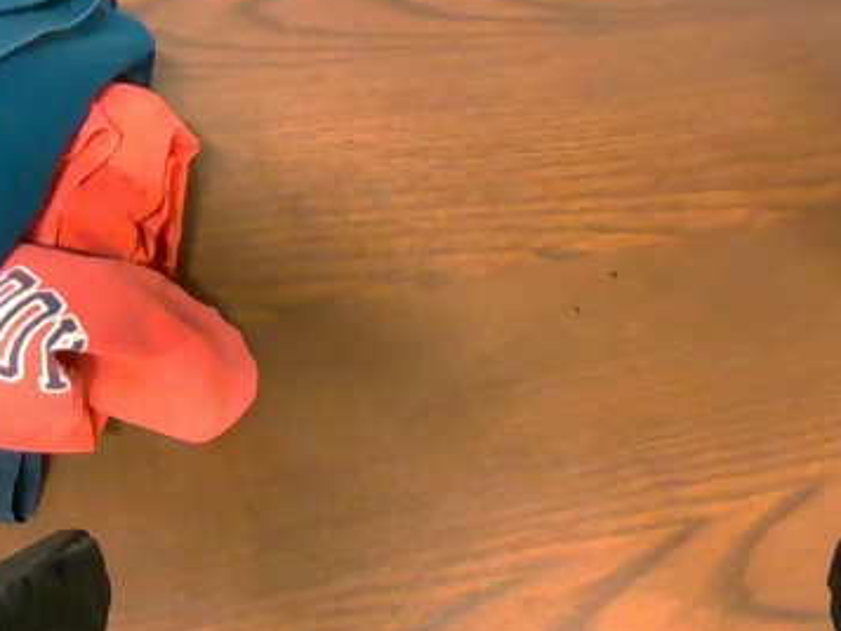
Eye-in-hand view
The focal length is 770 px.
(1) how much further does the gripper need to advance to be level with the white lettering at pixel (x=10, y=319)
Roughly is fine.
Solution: 0.19 meters
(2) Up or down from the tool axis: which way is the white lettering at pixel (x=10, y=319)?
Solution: down
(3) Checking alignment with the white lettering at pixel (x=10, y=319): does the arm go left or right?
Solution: left
